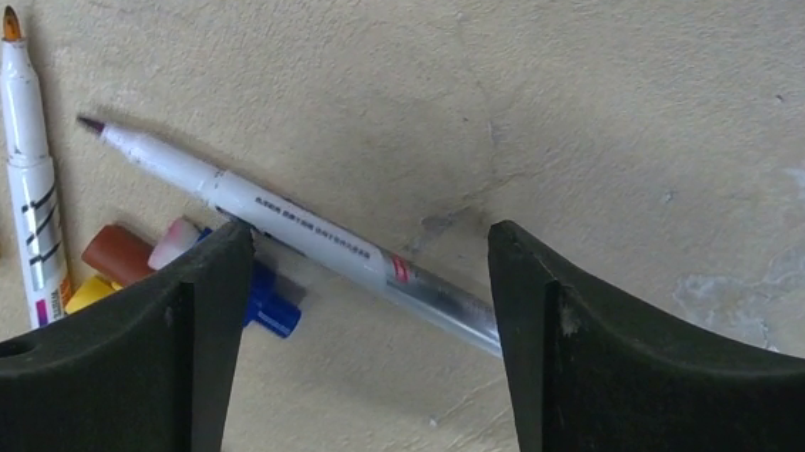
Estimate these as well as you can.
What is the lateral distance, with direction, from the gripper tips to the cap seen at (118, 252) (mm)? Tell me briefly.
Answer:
For the cap seen at (118, 252): 62 mm left.
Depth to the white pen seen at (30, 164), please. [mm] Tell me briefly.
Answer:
About 144 mm from the camera.
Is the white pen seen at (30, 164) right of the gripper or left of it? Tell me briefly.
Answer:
Pretty sure it's left.
